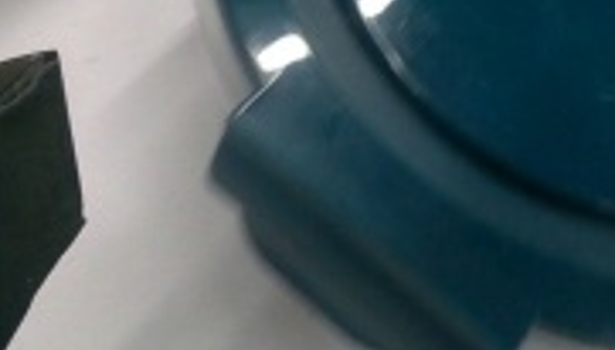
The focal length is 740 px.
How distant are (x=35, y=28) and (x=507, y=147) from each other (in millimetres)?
123

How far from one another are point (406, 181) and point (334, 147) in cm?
1.2

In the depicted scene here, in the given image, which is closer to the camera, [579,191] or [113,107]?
[579,191]

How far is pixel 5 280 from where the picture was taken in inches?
3.37

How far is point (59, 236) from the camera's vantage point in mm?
97

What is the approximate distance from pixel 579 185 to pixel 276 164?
1.88 inches

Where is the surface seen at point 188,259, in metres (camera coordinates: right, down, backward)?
(-0.026, 0.018, -0.165)

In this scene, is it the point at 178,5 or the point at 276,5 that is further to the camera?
the point at 178,5

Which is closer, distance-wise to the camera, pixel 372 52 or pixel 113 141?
pixel 372 52

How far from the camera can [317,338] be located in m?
0.16

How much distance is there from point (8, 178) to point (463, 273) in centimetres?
6.1

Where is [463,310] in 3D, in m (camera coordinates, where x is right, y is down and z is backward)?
(0.022, 0.018, -0.102)

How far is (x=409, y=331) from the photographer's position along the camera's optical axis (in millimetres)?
107

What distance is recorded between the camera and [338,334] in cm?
16.5

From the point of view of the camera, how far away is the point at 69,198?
10.0 cm

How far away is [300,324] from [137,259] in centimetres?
3.8

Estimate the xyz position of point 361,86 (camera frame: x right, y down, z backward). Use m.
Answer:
(0.009, -0.014, -0.115)

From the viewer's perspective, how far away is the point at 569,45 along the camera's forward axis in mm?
127

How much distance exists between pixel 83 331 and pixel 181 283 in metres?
0.02

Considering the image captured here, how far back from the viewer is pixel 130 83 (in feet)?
0.59

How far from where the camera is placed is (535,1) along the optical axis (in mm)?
130
